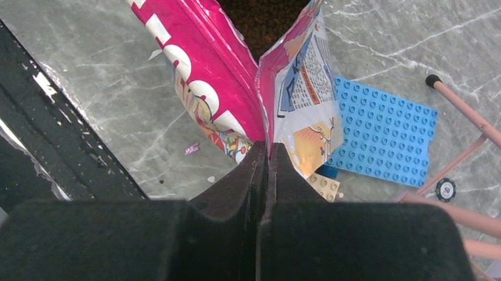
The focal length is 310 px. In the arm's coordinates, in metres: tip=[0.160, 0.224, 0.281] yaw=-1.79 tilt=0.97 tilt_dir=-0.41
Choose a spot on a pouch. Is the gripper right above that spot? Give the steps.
Pouch: pixel (187, 67)
Going straight down, the gripper lands at: (224, 137)
Error right in the image ≈ -0.039 m
Error up in the image ≈ 0.040 m
Image right, in the arm's axes = (cos(yaw), sin(yaw)) = (cos(-1.79), sin(-1.79)) = (-0.217, -0.976)
Image up, in the arm's axes = (-sin(yaw), cos(yaw)) = (0.976, -0.217)
Move = error right × image right + error up × image up = -0.039 × (-0.217, -0.976) + 0.040 × (0.976, -0.217) = (0.048, 0.029) m
Goal = tip + move = (0.160, 0.224) + (0.048, 0.029) = (0.208, 0.253) m
Distance to move = √(0.048² + 0.029²) = 0.056 m
Lined up (within 0.02 m)? 0.056 ≥ 0.02, so no
